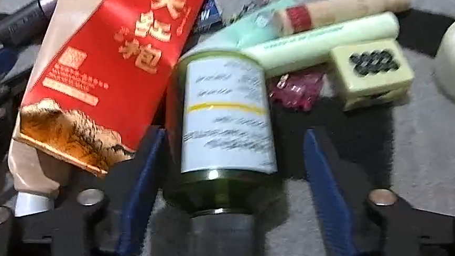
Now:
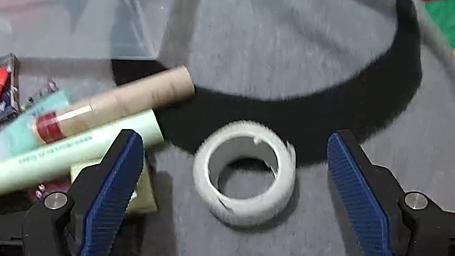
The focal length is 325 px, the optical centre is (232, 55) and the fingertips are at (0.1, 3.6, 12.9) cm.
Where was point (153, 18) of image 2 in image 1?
out of view
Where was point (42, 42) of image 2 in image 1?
out of view
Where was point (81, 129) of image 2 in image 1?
[328, 22]
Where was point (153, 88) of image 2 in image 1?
out of view
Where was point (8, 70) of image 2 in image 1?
out of view
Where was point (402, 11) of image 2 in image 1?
out of view
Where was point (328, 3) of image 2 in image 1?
out of view
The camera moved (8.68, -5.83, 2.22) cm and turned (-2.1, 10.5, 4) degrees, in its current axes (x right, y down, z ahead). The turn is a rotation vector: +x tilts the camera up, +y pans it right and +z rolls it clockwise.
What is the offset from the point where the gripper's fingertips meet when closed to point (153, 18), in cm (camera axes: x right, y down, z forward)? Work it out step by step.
In image 1: out of view, so can't triangulate
Estimated depth ≈ 16.6 cm
Right of the camera = (x - centre x) × depth / focal length = (153 - 232) × 16.6 / 325 = -4.0 cm
Down from the camera = (y - centre y) × depth / focal length = (18 - 55) × 16.6 / 325 = -1.9 cm
Offset = (right, down, depth) - fingertips = (-4.0, -1.9, 16.6) - (0.1, 3.6, 12.9) = (-4.1, -5.5, 3.7) cm
Would the fingertips close on that exact spot? no
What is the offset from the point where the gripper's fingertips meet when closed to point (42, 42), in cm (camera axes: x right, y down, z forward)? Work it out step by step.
In image 1: out of view, so can't triangulate
Estimated depth ≈ 17.3 cm
Right of the camera ≈ -11.5 cm
Down from the camera ≈ -0.8 cm
Offset = (right, down, depth) - fingertips = (-11.5, -0.8, 17.3) - (0.1, 3.6, 12.9) = (-11.6, -4.4, 4.4) cm
Would the fingertips close on that exact spot? no
